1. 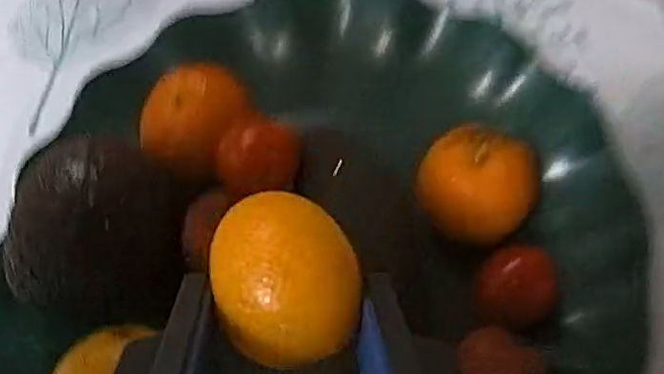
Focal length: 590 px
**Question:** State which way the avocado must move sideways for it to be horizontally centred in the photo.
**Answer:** right

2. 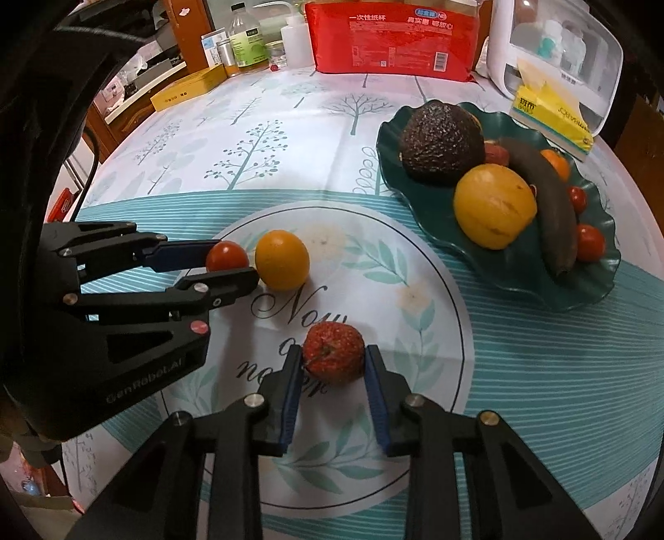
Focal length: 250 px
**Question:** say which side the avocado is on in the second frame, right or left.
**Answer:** right

